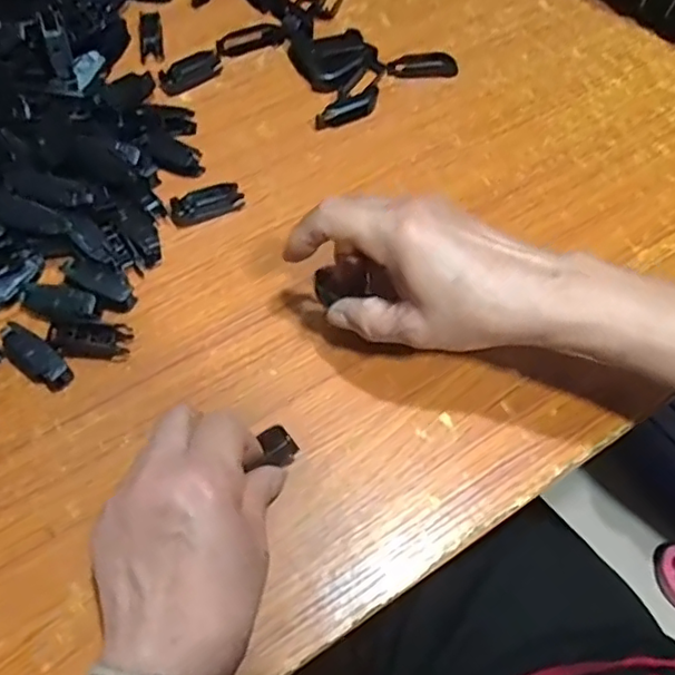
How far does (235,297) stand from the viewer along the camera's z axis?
420 millimetres

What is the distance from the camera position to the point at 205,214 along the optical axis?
43.7cm

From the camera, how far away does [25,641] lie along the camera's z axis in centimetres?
32.1

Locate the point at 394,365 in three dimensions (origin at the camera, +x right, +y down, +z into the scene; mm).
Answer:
(36, 18, 401)

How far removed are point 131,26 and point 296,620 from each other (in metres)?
0.462

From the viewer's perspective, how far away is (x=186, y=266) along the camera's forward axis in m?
0.427

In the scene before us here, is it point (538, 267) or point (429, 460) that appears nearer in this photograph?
point (538, 267)

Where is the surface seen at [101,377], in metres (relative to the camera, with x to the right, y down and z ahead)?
(-0.142, 0.024, 0.389)

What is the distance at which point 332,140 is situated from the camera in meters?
0.482

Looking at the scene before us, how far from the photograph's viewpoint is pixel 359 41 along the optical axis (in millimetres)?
523

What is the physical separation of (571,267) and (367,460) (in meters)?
0.155

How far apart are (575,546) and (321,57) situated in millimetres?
417

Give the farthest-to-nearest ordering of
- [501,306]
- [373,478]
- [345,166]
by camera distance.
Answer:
1. [345,166]
2. [373,478]
3. [501,306]

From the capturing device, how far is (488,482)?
1.212ft

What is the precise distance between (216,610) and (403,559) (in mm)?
120

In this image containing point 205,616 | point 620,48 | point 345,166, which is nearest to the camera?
point 205,616

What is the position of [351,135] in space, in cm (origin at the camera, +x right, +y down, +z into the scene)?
(1.0, -15.2, 48.6)

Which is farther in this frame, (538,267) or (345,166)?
(345,166)

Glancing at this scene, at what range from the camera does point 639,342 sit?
302 mm

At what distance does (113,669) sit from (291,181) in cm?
32.6

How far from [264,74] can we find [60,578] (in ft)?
1.266

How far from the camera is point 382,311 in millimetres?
344

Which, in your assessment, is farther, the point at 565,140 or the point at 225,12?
the point at 225,12
